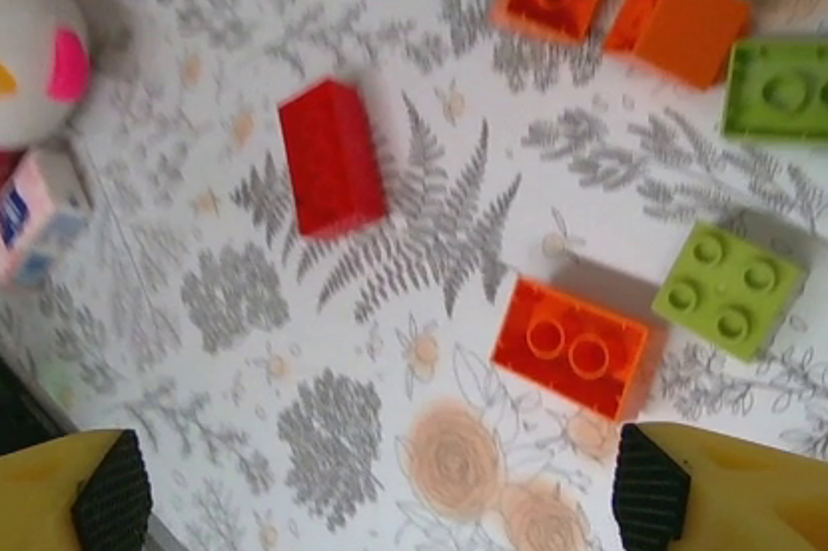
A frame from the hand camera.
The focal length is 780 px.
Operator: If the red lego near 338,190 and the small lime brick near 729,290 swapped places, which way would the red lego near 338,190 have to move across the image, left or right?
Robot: right
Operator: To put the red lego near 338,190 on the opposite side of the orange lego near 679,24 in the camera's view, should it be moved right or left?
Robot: right
